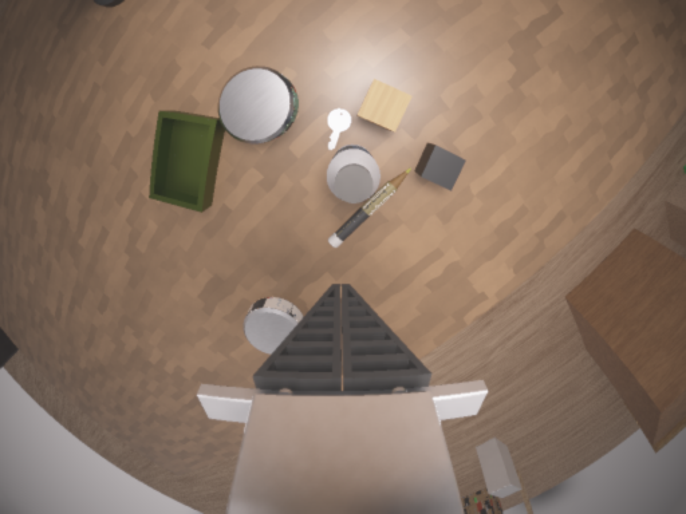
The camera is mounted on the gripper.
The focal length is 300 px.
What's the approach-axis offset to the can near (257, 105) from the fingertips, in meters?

0.187 meters

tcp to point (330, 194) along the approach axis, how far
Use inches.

8.6 inches

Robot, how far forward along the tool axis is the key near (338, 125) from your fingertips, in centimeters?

21.5 centimeters

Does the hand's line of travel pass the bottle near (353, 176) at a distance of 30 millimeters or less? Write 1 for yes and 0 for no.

0

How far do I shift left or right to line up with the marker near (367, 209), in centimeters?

3.2 centimeters right

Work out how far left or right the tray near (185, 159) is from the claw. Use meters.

0.192 meters left

